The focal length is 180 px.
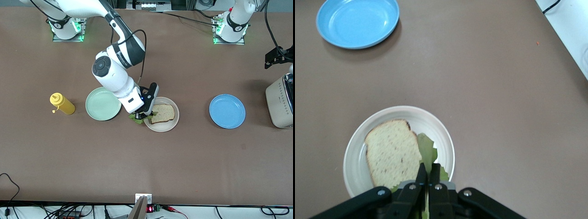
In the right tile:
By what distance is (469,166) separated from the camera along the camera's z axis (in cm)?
33.9

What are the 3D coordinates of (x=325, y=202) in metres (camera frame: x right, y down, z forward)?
(-0.208, 0.165, 0.311)

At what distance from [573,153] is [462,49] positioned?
0.327m

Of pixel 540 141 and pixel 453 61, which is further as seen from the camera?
pixel 453 61

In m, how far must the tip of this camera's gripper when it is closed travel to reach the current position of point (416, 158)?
0.173

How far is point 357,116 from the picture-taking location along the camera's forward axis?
36.9cm

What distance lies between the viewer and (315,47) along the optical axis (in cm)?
42.6

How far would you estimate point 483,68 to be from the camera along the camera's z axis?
1.363 ft

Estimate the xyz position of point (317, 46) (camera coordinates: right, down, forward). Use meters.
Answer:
(-0.303, -0.157, 0.428)

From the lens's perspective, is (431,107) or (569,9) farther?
(569,9)

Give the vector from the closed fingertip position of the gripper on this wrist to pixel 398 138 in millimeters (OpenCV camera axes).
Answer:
(-74, -4, 177)

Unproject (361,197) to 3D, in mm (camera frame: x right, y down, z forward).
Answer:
(-49, 53, 106)

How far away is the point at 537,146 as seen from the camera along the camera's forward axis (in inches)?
13.98

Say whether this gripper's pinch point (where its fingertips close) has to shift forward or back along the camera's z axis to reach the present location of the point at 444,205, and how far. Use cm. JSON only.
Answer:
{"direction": "back", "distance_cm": 7.1}

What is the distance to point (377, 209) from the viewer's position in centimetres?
10.2

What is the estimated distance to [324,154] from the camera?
0.339 m

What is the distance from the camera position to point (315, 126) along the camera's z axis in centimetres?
35.8

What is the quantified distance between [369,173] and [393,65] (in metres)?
0.239

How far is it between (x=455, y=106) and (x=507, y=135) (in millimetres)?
122

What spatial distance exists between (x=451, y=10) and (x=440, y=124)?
0.328m

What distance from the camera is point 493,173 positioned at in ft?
1.101

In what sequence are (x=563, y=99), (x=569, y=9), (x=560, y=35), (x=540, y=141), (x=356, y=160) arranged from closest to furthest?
(x=356, y=160) < (x=540, y=141) < (x=563, y=99) < (x=560, y=35) < (x=569, y=9)

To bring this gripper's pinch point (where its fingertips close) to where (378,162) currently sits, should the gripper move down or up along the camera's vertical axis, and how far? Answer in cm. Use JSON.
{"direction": "down", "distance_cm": 3.6}

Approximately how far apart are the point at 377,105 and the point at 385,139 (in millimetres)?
83

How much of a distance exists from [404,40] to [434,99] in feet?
0.581

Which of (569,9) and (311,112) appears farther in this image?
(569,9)

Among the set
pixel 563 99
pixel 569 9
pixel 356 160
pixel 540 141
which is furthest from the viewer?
pixel 569 9
